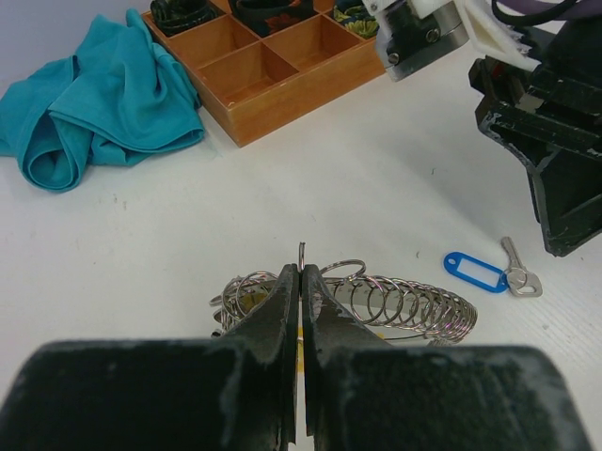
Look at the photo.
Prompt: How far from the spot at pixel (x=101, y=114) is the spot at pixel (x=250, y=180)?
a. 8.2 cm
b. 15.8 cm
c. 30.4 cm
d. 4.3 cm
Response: b. 15.8 cm

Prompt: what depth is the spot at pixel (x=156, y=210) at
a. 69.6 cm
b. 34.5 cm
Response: b. 34.5 cm

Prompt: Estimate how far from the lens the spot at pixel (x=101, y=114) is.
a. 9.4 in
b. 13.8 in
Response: b. 13.8 in

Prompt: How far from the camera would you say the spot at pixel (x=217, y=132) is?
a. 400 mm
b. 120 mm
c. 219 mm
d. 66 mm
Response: a. 400 mm

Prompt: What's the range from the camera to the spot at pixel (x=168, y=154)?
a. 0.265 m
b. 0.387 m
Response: b. 0.387 m

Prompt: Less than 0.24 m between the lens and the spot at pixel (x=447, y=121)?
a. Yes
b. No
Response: b. No

